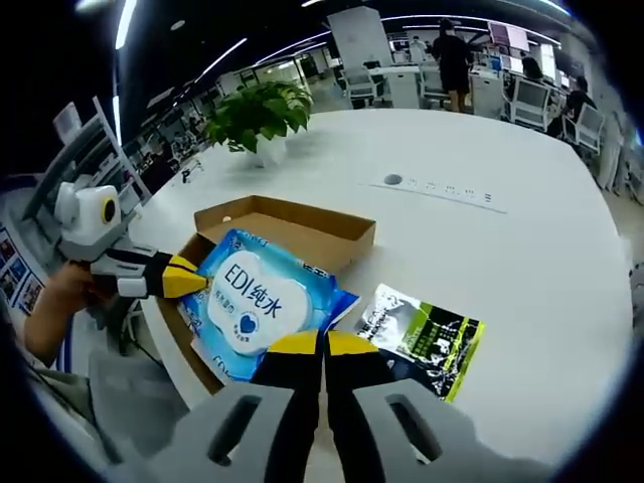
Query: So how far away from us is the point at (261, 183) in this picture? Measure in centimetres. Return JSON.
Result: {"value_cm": 62.2}
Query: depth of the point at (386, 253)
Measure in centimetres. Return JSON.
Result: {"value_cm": 32.0}
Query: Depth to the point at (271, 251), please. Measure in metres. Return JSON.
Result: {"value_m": 0.176}
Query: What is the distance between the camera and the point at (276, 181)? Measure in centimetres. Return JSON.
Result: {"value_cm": 59.5}
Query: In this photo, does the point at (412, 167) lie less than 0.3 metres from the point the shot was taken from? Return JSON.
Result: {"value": false}
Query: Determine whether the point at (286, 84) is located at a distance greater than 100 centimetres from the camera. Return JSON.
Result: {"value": false}
